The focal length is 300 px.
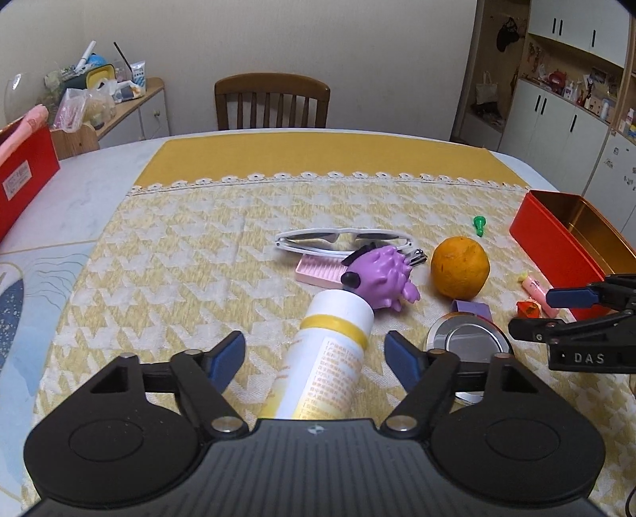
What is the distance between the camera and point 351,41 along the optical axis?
0.918m

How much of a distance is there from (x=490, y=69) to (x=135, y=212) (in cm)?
335.2

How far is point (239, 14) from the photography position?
2.530 feet

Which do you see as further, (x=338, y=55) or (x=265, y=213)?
(x=338, y=55)

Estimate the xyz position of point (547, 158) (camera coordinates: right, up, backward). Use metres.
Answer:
(1.818, 0.833, -1.683)

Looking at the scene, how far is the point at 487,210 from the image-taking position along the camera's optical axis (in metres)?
0.369

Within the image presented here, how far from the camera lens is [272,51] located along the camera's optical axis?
35.75 inches

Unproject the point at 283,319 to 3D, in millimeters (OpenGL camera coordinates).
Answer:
(-24, -42, -222)

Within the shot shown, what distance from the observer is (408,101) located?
113.1 centimetres

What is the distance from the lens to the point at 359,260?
216 millimetres

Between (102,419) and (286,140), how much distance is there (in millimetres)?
486

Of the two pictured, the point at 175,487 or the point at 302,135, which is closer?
the point at 175,487

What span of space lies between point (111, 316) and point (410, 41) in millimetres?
1336

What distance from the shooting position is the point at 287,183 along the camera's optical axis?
36.7 centimetres

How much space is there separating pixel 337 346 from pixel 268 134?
446 mm

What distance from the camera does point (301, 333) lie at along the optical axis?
0.171 meters
